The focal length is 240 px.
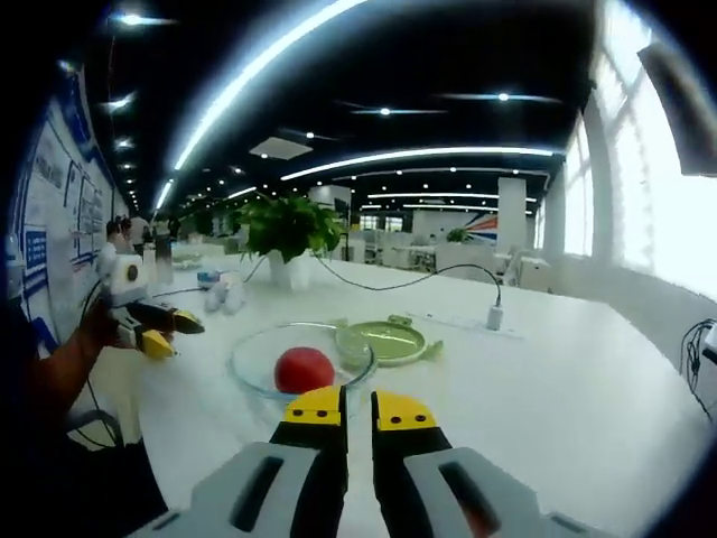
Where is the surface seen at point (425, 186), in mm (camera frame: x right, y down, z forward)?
(1319, -2207, 5427)

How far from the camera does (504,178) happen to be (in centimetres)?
476.5

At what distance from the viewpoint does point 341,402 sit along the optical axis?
89 millimetres

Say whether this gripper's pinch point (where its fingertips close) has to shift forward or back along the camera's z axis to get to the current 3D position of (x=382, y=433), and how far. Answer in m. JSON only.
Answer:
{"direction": "back", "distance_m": 0.057}

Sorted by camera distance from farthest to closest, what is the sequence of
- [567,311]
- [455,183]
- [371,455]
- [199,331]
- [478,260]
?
1. [455,183]
2. [478,260]
3. [567,311]
4. [199,331]
5. [371,455]

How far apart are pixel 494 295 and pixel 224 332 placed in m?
0.855

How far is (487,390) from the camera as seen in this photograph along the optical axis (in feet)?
0.875

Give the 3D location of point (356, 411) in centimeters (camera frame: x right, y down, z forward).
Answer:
(-1.6, 15.2, 23.5)

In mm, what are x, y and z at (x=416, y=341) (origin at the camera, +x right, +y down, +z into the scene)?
(82, 119, 417)

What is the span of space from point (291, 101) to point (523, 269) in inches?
156.89

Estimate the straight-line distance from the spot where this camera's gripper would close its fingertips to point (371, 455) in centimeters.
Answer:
11.9

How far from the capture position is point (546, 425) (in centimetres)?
17.6

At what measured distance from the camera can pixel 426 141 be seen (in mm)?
3809

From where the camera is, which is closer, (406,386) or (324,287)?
(406,386)

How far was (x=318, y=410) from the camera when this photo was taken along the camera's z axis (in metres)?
0.082

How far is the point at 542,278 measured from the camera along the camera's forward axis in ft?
8.120

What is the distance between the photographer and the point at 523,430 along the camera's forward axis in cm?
17.9

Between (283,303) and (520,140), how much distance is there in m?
4.572

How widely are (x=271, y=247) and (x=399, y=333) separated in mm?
482

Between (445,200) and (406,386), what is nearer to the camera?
(406,386)

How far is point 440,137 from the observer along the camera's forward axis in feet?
12.018

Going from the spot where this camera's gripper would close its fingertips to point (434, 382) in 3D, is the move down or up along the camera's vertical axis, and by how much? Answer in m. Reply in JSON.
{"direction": "down", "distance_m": 0.091}

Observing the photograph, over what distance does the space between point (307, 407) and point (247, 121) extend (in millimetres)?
4418

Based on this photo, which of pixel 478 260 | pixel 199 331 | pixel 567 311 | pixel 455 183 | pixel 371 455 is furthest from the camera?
pixel 455 183

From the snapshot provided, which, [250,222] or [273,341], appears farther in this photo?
[250,222]

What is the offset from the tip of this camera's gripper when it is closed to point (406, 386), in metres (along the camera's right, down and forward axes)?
(0.035, 0.091, 0.162)

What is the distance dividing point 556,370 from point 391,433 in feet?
1.266
